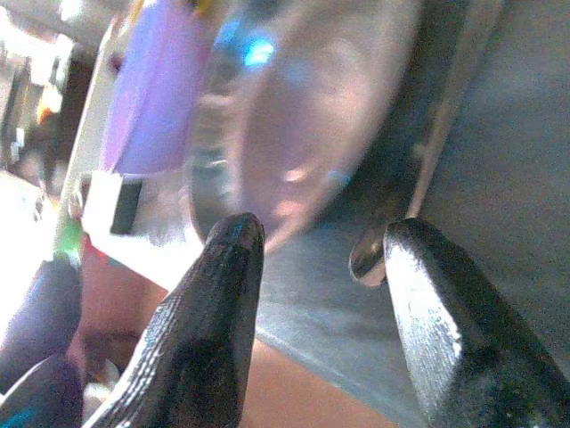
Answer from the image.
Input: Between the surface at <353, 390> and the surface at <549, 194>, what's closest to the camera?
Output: The surface at <549, 194>.
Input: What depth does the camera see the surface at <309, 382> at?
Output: 5.5 in.
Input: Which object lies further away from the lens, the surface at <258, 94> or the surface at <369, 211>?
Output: The surface at <258, 94>.
